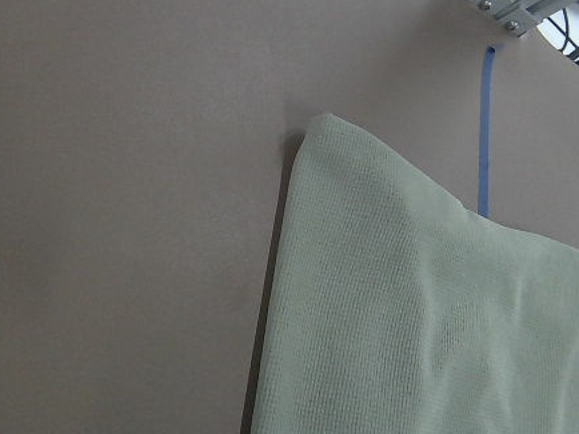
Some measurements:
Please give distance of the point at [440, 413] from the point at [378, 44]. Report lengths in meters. Around 0.232 m
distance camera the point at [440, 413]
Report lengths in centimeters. Around 35.1 cm
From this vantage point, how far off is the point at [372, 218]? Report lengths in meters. Around 0.359 m
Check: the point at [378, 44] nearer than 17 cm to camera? No
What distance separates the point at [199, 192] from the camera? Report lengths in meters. Around 0.299 m
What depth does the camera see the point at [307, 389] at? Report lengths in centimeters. Around 30.3 cm
